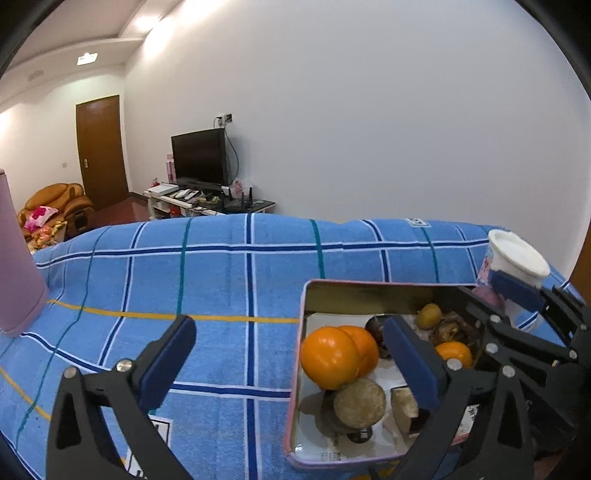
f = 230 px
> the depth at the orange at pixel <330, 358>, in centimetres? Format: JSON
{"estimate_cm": 11.7}
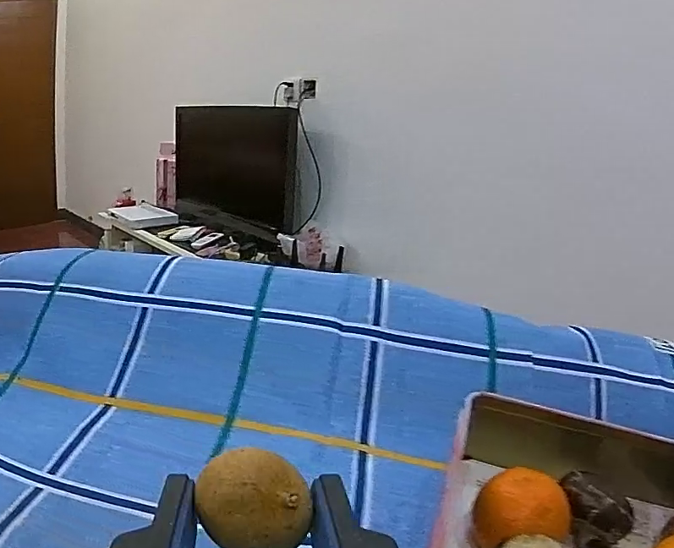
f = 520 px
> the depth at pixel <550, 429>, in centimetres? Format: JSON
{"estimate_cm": 25.9}
